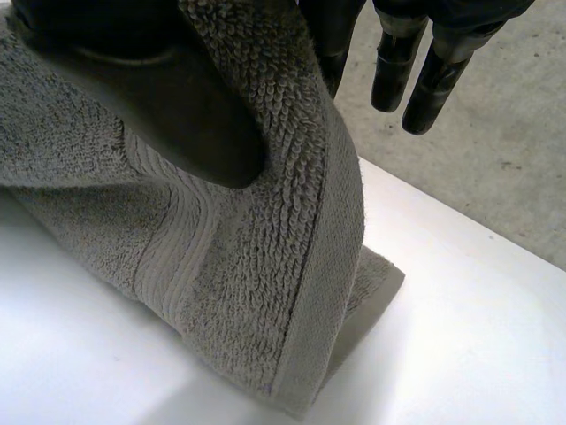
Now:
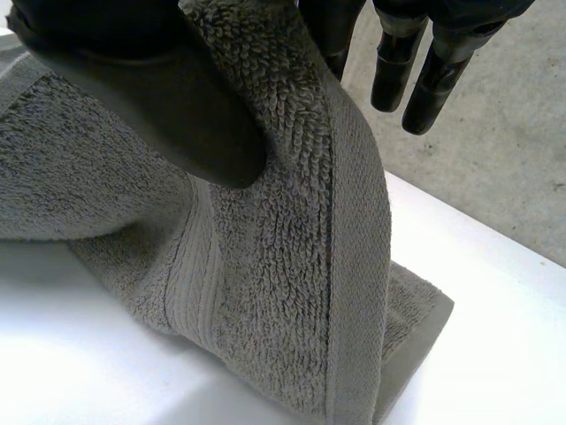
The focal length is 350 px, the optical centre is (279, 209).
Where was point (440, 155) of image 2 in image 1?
[400, 135]
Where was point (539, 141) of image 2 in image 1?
[489, 121]
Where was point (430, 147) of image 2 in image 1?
[390, 127]
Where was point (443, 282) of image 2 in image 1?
[397, 255]
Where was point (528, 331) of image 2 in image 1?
[472, 299]
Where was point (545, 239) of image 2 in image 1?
[494, 215]
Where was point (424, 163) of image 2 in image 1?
[384, 143]
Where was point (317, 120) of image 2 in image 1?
moved
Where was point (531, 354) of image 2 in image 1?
[472, 319]
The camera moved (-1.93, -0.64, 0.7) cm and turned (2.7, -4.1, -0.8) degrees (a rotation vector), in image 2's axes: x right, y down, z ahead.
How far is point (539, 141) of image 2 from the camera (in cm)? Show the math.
Same point in image 1: (489, 121)
Lens distortion: small
Corrected for the turn = (489, 121) rotated by (-2.7, 4.1, 0.8) degrees = (523, 138)
Shift in x = 523 - 539 = -16 px
Pixels from centre = 523 - 279 = 244 px
Depth = (focal length * move right - pixels from centre * move ahead) / shift = (350 * (-1.93) - 244 * 0.7) / (-16) = (-675.5 - 170.8) / (-16) = -846.3 / (-16) = 52.9 cm
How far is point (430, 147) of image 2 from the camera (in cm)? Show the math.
Same point in image 1: (390, 127)
Lens distortion: small
Corrected for the turn = (390, 127) rotated by (-2.7, 4.1, 0.8) degrees = (418, 144)
Shift in x = 418 - 430 = -12 px
Pixels from centre = 418 - 279 = 139 px
Depth = (focal length * move right - pixels from centre * move ahead) / shift = (350 * (-1.93) - 139 * 0.7) / (-12) = (-675.5 - 97.3) / (-12) = -772.8 / (-12) = 64.4 cm
